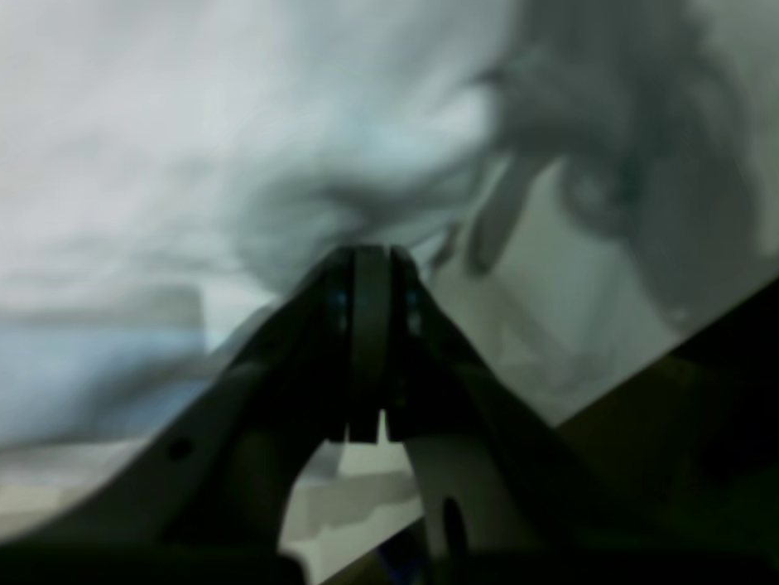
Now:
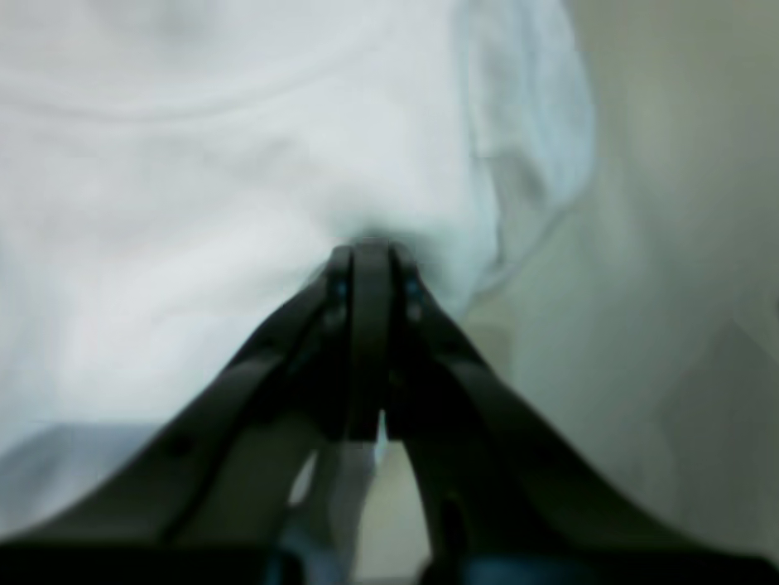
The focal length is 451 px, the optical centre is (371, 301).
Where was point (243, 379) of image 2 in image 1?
on the gripper
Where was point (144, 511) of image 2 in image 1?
on the gripper
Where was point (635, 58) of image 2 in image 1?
out of view
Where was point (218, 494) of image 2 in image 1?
on the gripper
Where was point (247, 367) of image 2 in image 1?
on the gripper
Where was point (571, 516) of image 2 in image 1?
on the gripper
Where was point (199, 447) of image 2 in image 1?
on the gripper
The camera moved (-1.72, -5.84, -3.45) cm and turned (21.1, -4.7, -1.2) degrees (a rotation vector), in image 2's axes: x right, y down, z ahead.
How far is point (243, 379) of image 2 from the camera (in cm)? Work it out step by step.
Match in image 1: it moves with the camera, so can't triangulate
Estimated depth ~ 7.5 cm
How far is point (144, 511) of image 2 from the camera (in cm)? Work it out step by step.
Match in image 1: it moves with the camera, so can't triangulate
Estimated depth ~ 5.1 cm
